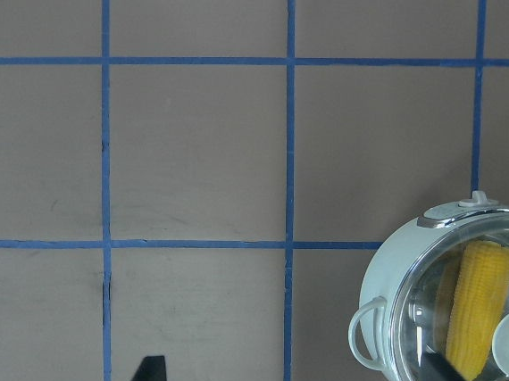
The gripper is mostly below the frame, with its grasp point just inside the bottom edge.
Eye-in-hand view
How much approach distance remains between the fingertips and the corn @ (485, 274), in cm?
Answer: 28.5 cm
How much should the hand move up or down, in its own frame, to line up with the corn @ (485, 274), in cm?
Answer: 3.7 cm down
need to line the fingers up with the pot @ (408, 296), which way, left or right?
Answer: right
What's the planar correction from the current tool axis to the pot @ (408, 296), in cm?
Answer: 13.9 cm right / 5.0 cm down
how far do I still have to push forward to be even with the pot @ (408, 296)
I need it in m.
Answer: 0.249 m
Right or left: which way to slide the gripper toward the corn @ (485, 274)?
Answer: right
